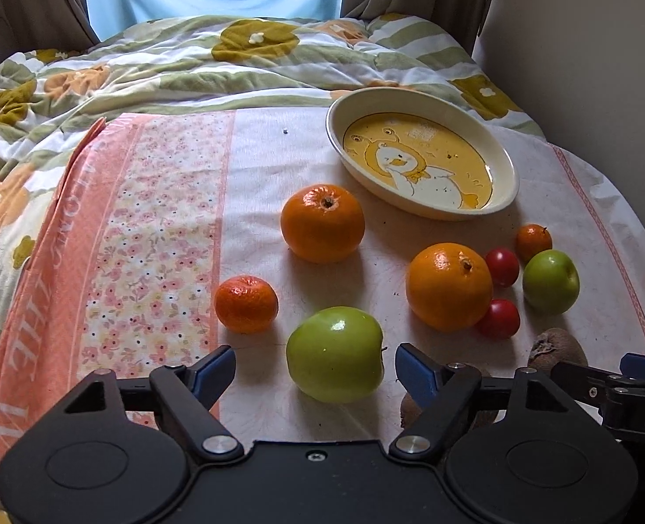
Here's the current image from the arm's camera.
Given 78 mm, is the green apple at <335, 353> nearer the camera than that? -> no
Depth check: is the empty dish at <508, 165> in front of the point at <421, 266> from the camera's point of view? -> no
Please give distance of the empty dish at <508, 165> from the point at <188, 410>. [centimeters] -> I get 34.7 cm.
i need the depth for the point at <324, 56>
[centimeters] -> It's 73.1 cm away.
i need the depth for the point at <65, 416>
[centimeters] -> Estimated at 5.6 cm.
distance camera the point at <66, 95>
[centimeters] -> Around 63.2 cm.
